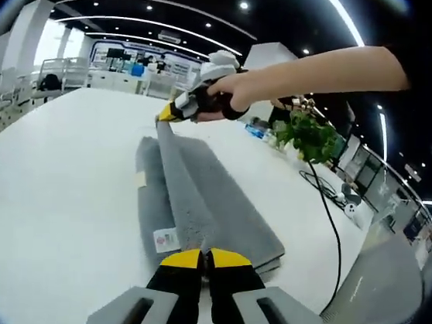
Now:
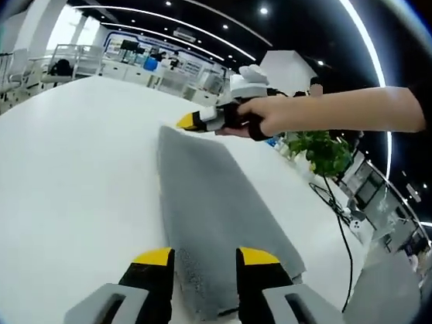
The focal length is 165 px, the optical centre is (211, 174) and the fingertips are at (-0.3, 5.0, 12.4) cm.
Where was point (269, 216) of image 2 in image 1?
[250, 207]
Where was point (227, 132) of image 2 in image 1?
[204, 118]
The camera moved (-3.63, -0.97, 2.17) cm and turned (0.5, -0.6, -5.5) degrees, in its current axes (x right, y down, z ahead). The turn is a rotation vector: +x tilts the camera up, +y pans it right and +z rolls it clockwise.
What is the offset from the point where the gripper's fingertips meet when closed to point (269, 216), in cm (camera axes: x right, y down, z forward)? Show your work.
Match in image 1: (250, 207)
Lens distortion: too large to triangulate
Estimated depth ≈ 27.8 cm
Right of the camera ≈ 10.5 cm
Down from the camera ≈ 7.5 cm
Offset = (right, down, depth) - fingertips = (10.5, 7.5, 27.8) - (-0.3, 5.0, 12.4) = (10.8, 2.5, 15.4) cm
Would closing now pinch that exact spot? no
